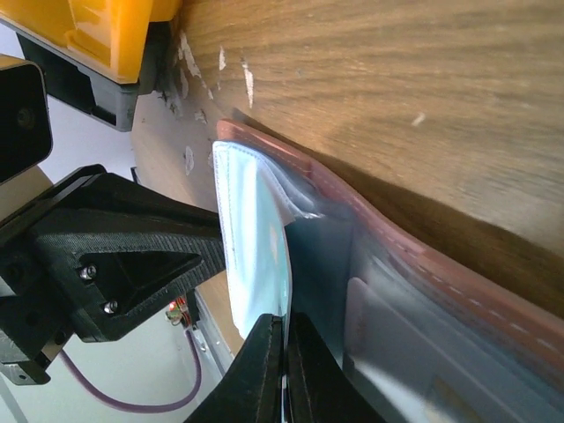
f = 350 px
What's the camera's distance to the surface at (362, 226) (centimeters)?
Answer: I'd say 8.1 centimeters.
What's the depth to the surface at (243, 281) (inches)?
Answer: Roughly 5.4 inches from the viewpoint.
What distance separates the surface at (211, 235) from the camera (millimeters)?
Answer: The surface at (211, 235) sits about 147 millimeters away.
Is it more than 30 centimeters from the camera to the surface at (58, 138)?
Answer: yes
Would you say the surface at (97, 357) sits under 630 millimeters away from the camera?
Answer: no
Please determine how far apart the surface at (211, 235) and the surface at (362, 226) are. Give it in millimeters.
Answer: About 82 millimeters apart.
